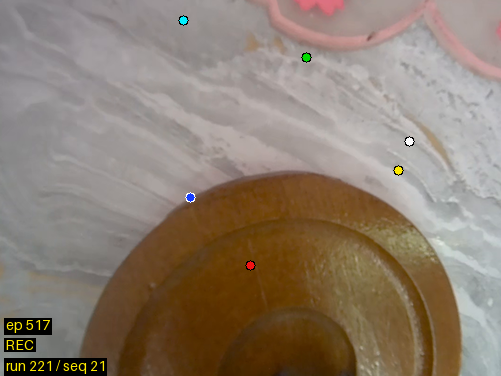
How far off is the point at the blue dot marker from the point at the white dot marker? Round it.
About 0.07 m.
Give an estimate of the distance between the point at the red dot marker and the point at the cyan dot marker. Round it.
About 0.06 m.
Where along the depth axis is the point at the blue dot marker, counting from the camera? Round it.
About 0.09 m.
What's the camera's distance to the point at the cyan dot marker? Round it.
About 0.09 m.
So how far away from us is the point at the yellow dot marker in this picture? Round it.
About 0.09 m.
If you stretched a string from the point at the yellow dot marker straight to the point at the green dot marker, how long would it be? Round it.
About 0.04 m.
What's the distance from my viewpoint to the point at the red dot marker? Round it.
About 0.09 m.
